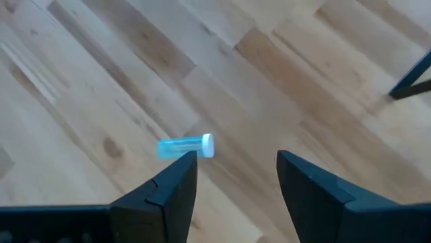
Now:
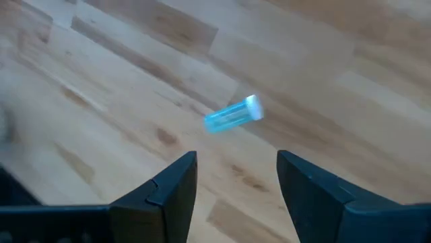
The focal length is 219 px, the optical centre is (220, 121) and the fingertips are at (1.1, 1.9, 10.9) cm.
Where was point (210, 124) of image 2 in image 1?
[162, 149]
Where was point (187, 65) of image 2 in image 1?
[156, 86]
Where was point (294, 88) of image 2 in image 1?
[246, 139]
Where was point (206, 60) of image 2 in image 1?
[176, 87]
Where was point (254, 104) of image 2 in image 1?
[209, 143]
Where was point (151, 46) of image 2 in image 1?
[126, 57]
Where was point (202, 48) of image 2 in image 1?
[176, 76]
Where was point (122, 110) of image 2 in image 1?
[73, 107]
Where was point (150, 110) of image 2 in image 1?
[105, 117]
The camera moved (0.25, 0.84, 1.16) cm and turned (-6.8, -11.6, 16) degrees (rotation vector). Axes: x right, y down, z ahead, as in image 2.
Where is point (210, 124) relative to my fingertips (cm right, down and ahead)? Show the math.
Match in image 1: (162, 149)
Lens distortion: small
Corrected for the turn = (162, 149) rotated by (6.8, 11.6, -16) degrees = (213, 131)
Disparity in y = 131 - 124 = 7 px, too small to triangulate
Depth ~ 25.1 cm
Right of the camera = (x - centre x) * depth / focal length = (210 - 220) * 25.1 / 219 = -1.1 cm
Down from the camera = (y - centre y) * depth / focal length = (124 - 121) * 25.1 / 219 = 0.3 cm
From the fingertips = (right, down, depth) - fingertips = (-1.1, 0.3, 25.1) - (1.1, 1.9, 10.9) = (-2.2, -1.6, 14.2) cm
Between the fingers? no
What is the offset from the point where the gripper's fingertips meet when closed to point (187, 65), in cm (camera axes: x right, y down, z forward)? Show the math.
Match in image 1: (156, 86)
Lens distortion: small
Corrected for the turn = (156, 86) rotated by (6.8, 11.6, -16) degrees = (190, 74)
Disparity in y = 74 - 65 = 9 px, too small to triangulate
Depth ~ 26.8 cm
Right of the camera ~ -4.0 cm
Down from the camera ~ -7.0 cm
From the fingertips = (right, down, depth) - fingertips = (-4.0, -7.0, 26.8) - (1.1, 1.9, 10.9) = (-5.1, -8.9, 15.9) cm
Between the fingers? no
